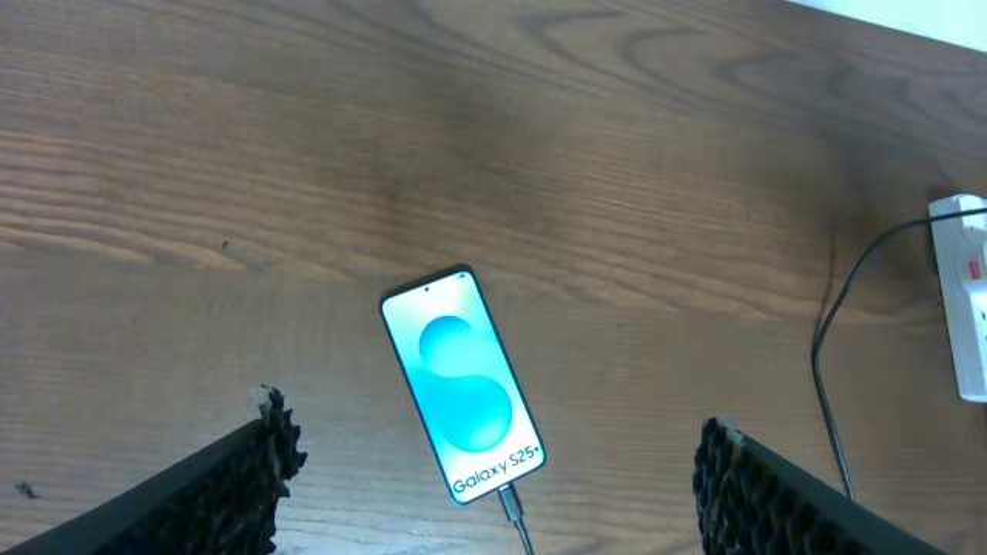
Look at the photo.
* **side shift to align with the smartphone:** 0.016 m left
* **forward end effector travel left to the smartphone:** 0.213 m
